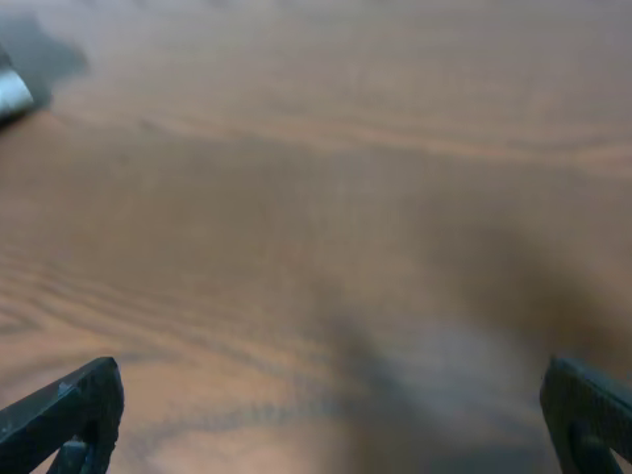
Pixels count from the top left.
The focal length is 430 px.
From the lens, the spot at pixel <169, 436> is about 20.8 cm away.
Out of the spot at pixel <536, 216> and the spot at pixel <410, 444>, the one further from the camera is the spot at pixel <536, 216>.
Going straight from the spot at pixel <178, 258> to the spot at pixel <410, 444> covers 17.4 cm.
